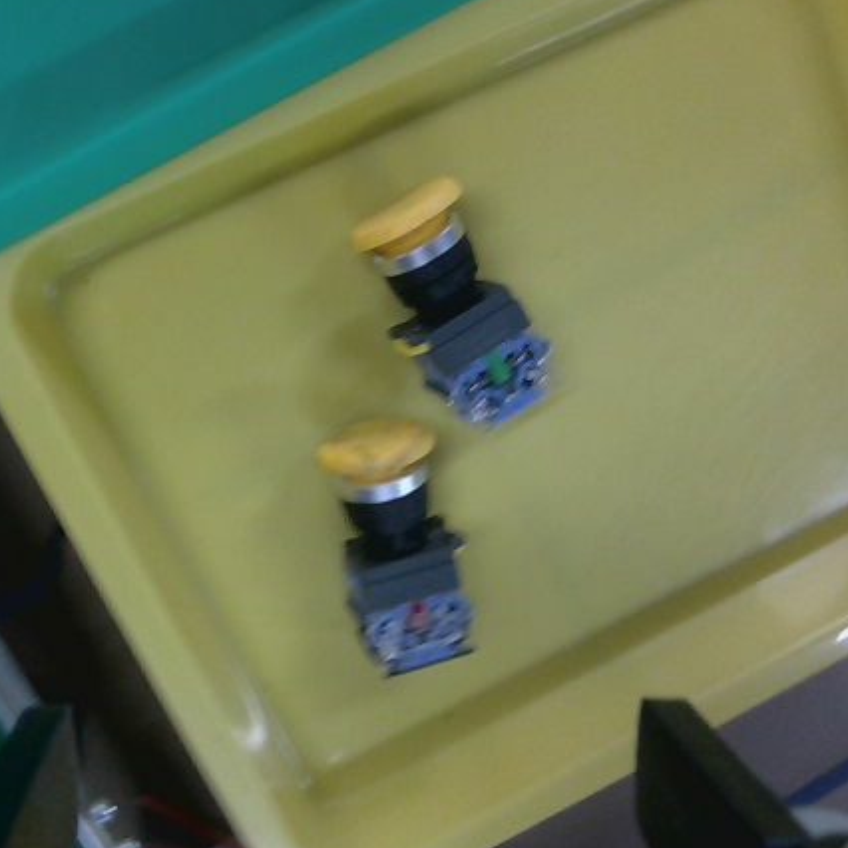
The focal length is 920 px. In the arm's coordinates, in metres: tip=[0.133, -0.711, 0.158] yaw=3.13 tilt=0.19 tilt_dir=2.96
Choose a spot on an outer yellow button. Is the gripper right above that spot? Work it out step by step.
Outer yellow button: at (413, 219)
Going straight down, the gripper lands at: (235, 506)
Gap right in the image ~ 0.051 m
Gap up in the image ~ 0.094 m
Image right, in the arm's axes = (cos(yaw), sin(yaw)) = (cos(3.13), sin(3.13)) = (-1.000, 0.012)
Image up, in the arm's axes = (-sin(yaw), cos(yaw)) = (-0.012, -1.000)
Move = gap right * image right + gap up * image up = 0.051 * (-1.000, 0.012) + 0.094 * (-0.012, -1.000) = (-0.052, -0.093) m
Goal = tip + move = (0.133, -0.711) + (-0.052, -0.093) = (0.081, -0.804) m
Distance to move = sqrt((-0.052)**2 + (-0.093)**2) = 0.107 m
Lined up (within 0.02 m)? 0.107 >= 0.02, so no
